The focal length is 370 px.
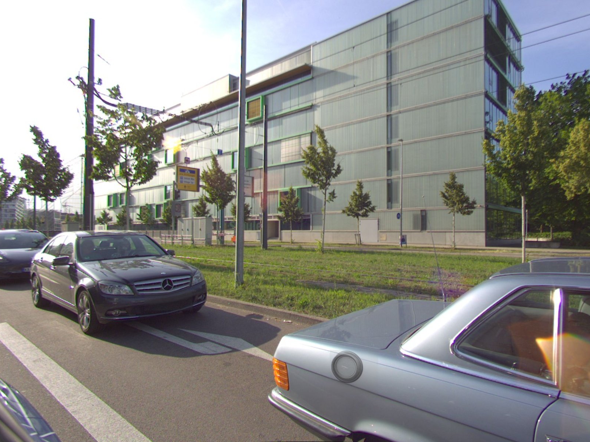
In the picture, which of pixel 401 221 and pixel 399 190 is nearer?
pixel 401 221

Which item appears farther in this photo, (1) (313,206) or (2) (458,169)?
(1) (313,206)

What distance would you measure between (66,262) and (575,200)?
38706mm

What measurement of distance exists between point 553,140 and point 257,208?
46.4 meters

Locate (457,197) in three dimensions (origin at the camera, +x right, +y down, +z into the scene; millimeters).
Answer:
(13778, -1890, 30614)

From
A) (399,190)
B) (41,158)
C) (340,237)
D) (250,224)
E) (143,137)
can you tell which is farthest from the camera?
(250,224)

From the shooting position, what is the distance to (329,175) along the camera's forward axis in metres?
19.1

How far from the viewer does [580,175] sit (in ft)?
80.1

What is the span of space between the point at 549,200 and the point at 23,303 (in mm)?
38188

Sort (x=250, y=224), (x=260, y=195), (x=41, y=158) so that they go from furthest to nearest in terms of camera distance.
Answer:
(x=250, y=224), (x=260, y=195), (x=41, y=158)

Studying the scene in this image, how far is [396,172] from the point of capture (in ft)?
134

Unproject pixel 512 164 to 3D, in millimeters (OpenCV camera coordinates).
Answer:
(7863, -1990, 12979)

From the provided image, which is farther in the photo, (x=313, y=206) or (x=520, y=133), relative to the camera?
(x=313, y=206)

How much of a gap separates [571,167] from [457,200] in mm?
8520

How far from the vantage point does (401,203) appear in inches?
1368

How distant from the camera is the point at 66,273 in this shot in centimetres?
584

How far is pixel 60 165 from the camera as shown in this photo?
2003cm

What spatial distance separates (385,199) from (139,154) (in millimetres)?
32706

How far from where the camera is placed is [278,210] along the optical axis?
4434cm

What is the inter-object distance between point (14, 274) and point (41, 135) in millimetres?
12822

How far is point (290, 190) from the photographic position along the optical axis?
4445cm

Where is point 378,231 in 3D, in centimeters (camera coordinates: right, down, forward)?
(970, 122, 4202)

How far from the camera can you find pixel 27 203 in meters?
59.7
